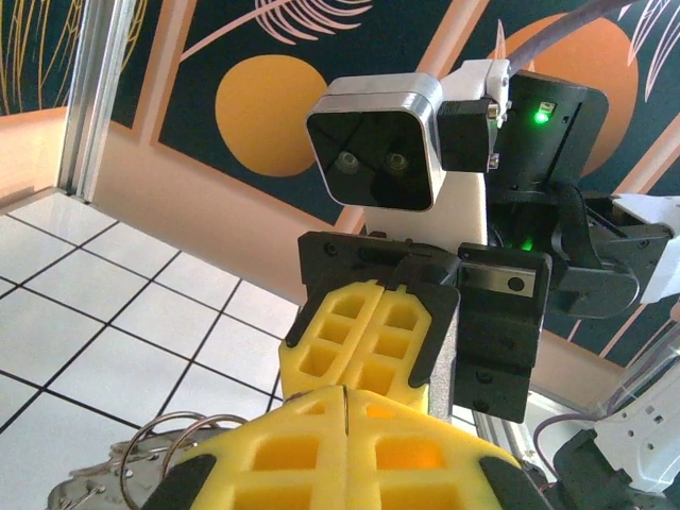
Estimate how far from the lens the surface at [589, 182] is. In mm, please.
The depth of the surface at [589, 182] is 627 mm.

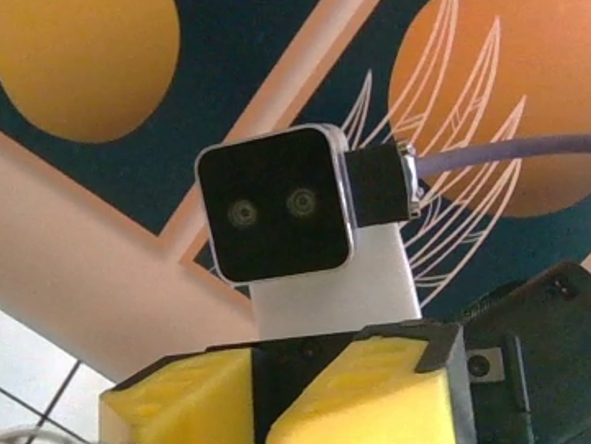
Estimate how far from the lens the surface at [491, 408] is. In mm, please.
The depth of the surface at [491, 408] is 173 mm.

